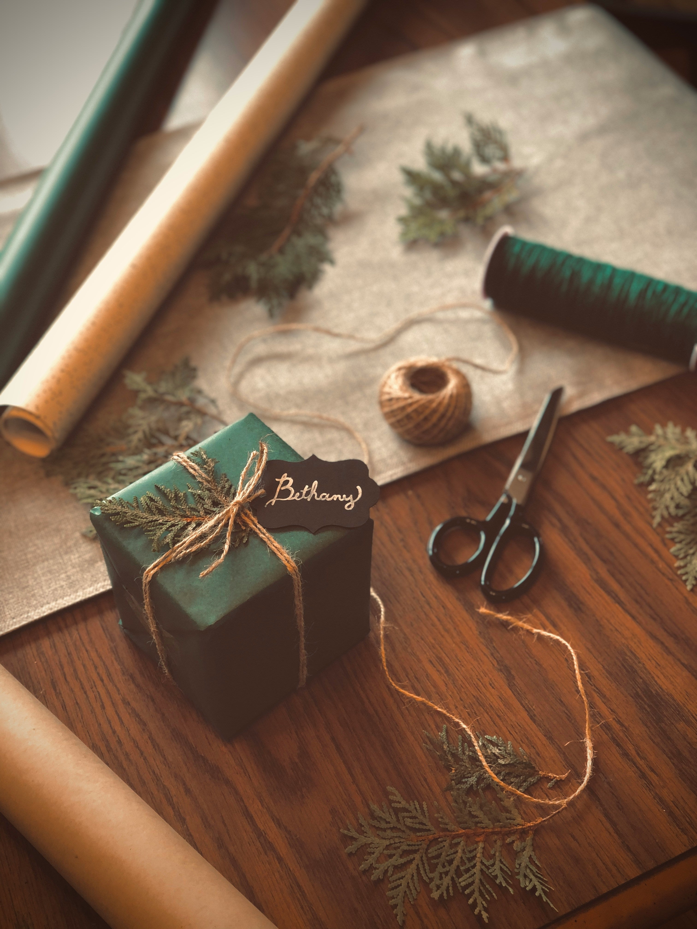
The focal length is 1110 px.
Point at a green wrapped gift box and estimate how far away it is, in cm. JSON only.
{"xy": [242, 595], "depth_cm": 49.7}
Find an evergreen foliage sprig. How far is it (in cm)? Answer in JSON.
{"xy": [279, 227], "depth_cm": 78.8}
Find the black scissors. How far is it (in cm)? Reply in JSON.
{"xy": [504, 514], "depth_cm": 62.3}
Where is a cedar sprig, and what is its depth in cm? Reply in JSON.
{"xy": [455, 830], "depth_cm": 52.7}
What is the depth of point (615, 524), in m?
0.64
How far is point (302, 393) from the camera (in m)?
0.70
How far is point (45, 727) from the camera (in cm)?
52.9
